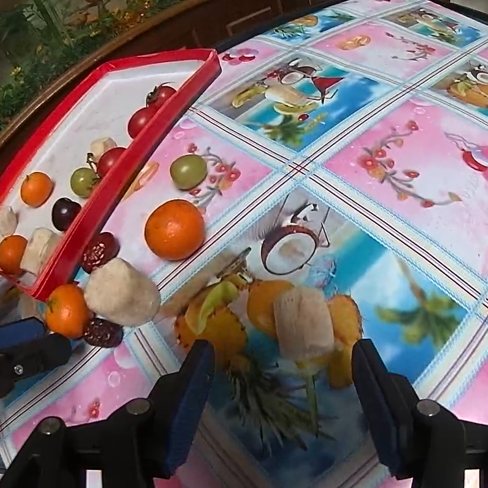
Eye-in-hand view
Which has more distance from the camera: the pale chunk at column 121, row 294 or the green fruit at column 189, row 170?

My answer is the green fruit.

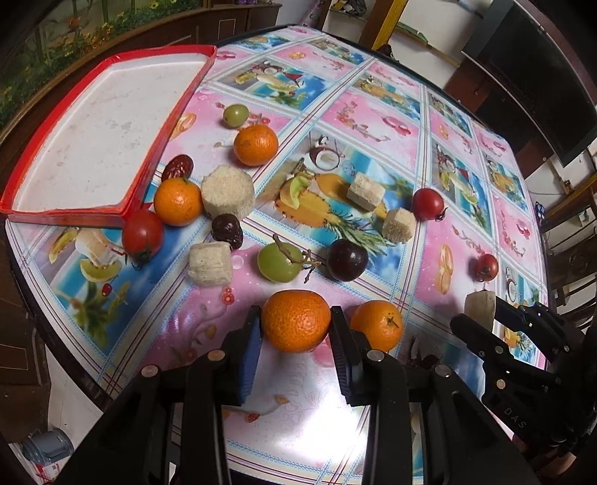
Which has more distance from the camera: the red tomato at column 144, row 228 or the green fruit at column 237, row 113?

My answer is the green fruit.

